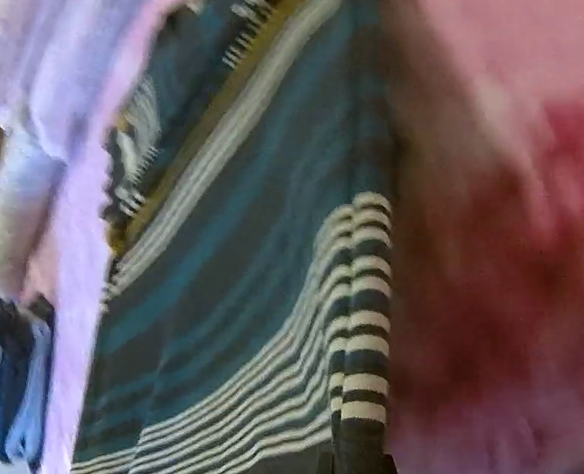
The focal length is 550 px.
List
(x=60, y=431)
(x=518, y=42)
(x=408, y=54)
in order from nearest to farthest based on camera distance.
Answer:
1. (x=518, y=42)
2. (x=408, y=54)
3. (x=60, y=431)

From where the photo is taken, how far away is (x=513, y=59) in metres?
0.210

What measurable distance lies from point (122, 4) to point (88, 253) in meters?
0.406

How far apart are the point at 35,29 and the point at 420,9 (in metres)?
0.785

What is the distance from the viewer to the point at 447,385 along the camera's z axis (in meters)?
0.212

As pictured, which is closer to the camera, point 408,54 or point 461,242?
point 461,242

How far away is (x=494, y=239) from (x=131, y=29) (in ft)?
2.440

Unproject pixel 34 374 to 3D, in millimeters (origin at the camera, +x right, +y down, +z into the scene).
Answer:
(-508, 245, 961)

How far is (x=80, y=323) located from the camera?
79.4cm

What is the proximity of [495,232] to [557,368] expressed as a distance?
59mm

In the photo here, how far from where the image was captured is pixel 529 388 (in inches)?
7.30

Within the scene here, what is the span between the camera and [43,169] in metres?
1.090

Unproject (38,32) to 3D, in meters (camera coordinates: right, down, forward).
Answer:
(-0.434, -0.362, 0.825)

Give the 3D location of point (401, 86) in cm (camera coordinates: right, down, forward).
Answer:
(5.2, -7.6, 26.0)

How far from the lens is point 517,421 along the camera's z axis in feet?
0.615

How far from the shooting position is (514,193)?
0.200m

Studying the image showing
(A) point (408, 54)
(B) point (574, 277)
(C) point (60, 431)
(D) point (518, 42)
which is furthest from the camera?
(C) point (60, 431)

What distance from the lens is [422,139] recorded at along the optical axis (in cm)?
24.5

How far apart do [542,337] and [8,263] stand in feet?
4.489

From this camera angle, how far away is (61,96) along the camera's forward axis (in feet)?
3.025

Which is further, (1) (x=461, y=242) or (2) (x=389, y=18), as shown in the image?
(2) (x=389, y=18)

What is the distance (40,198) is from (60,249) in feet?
0.666

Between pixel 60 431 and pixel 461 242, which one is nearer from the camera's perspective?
pixel 461 242
